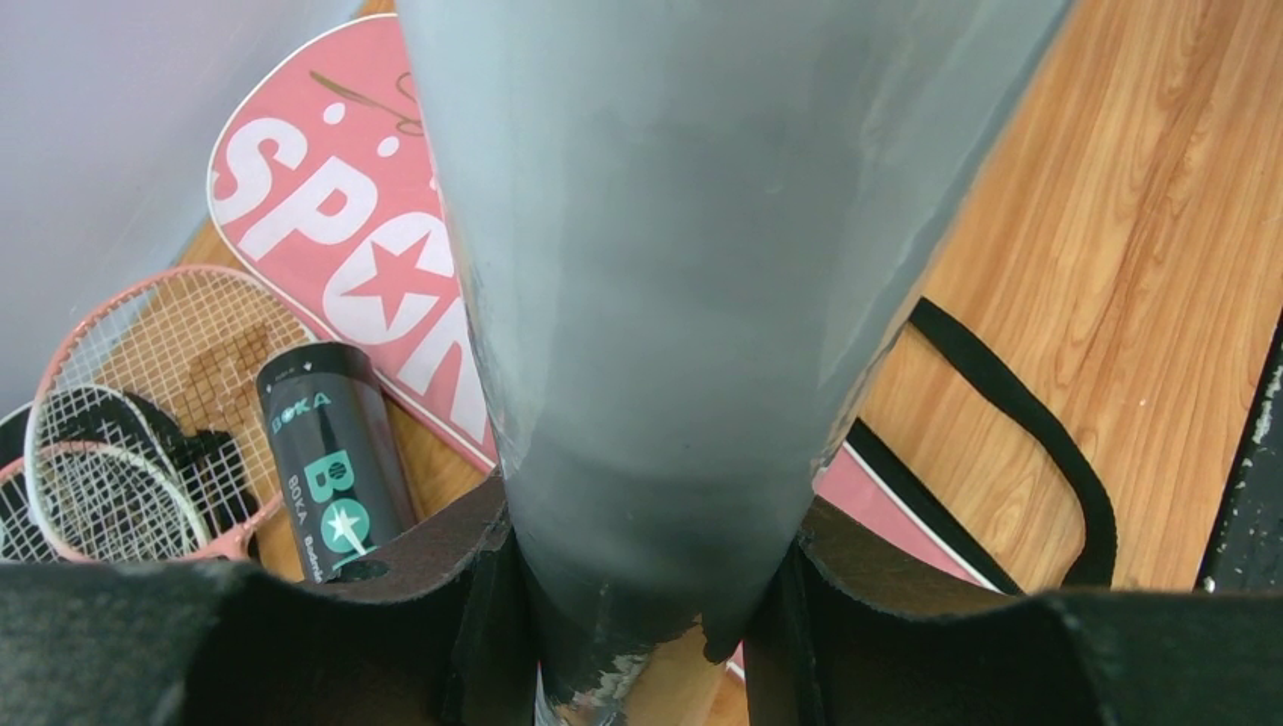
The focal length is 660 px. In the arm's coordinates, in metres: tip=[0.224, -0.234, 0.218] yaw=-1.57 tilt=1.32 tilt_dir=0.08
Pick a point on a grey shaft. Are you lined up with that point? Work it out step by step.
Grey shaft: pixel (710, 155)
Going straight down, the gripper lands at: (771, 559)
Offset right in the picture ≈ 0.037 m, after correcting for the viewing angle (in raw pixels, the point is left of the landing spot)
Offset up in the picture ≈ -0.010 m, after correcting for the viewing angle (in raw pixels, the point is above the landing spot)
Picture right, in the arm's axes = (cos(yaw), sin(yaw)) = (cos(-1.57), sin(-1.57)) = (0.001, -1.000)
Picture up, in the arm's axes = (-sin(yaw), cos(yaw)) = (1.000, 0.001)
Move = offset right × picture right + offset up × picture up = 0.037 × (0.001, -1.000) + (-0.010) × (1.000, 0.001) = (-0.010, -0.037) m
New position = tip + move = (0.224, -0.234) + (-0.010, -0.037) = (0.214, -0.271) m
Length of the move = √((-0.010)² + (-0.037)²) = 0.038 m
Lined up (within 0.02 m)? 0.038 ≥ 0.02, so no
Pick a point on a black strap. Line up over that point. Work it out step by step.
Black strap: pixel (946, 333)
Going straight down, the gripper lands at: (771, 559)
Offset right in the picture ≈ 0.099 m
Offset up in the picture ≈ 0.112 m
Picture right, in the arm's axes = (cos(yaw), sin(yaw)) = (cos(-1.57), sin(-1.57)) = (0.001, -1.000)
Picture up, in the arm's axes = (-sin(yaw), cos(yaw)) = (1.000, 0.001)
Move = offset right × picture right + offset up × picture up = 0.099 × (0.001, -1.000) + 0.112 × (1.000, 0.001) = (0.112, -0.099) m
New position = tip + move = (0.224, -0.234) + (0.112, -0.099) = (0.336, -0.333) m
Length of the move = √(0.112² + (-0.099)²) = 0.149 m
Lined up before moving (within 0.02 m)? 0.149 ≥ 0.02, so no
